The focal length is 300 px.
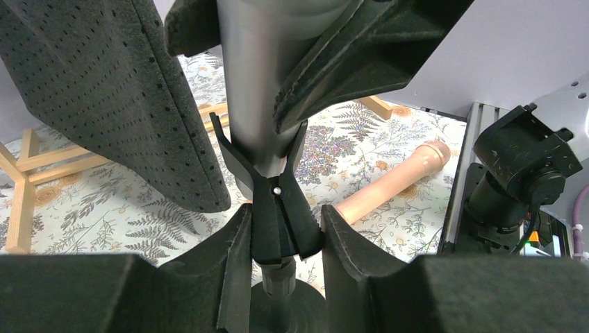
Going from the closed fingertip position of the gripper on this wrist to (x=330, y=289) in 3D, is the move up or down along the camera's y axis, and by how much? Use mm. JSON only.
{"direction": "down", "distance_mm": 27}

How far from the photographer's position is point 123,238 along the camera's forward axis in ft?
1.250

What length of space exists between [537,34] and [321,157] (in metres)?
0.430

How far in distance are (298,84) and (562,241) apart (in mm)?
471

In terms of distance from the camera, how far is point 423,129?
553 mm

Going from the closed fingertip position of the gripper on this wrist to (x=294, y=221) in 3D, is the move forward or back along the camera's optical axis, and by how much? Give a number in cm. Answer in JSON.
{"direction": "back", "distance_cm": 2.4}

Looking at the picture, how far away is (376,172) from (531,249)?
0.219 meters

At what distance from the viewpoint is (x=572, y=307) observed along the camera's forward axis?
31 mm

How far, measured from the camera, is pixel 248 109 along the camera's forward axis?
4.12 inches

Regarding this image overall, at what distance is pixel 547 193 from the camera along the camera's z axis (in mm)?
303

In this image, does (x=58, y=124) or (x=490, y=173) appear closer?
(x=490, y=173)

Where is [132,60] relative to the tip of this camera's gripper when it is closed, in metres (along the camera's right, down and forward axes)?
(-0.127, -0.106, 0.085)

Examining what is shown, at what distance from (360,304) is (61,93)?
0.541 m

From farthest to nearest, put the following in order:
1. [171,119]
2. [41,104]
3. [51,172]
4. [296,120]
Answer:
1. [41,104]
2. [51,172]
3. [171,119]
4. [296,120]

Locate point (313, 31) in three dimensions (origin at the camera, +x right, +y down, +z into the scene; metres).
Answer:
(0.004, -0.034, 0.074)

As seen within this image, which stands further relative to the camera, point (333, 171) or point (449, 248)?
point (333, 171)

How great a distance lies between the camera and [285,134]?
0.127 metres

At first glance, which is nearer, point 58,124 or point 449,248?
point 449,248

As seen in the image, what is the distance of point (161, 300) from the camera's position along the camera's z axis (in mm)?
46

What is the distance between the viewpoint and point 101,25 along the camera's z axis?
265 millimetres

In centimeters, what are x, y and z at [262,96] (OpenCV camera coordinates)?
(-1.1, -2.4, 9.6)

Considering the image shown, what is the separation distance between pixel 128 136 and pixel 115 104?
41 mm

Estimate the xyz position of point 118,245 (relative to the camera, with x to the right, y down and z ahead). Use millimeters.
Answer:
(-224, 96, 374)

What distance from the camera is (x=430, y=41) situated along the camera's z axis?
4.38 inches

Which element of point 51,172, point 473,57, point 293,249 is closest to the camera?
point 293,249

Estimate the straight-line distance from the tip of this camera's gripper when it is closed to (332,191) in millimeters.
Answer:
298

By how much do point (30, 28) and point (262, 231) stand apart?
1.449 ft
